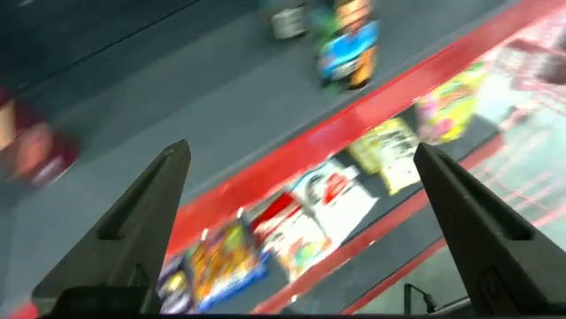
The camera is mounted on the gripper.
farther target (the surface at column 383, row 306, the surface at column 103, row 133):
the surface at column 383, row 306
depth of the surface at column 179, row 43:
48.4 centimetres
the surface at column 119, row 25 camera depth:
42.8 centimetres
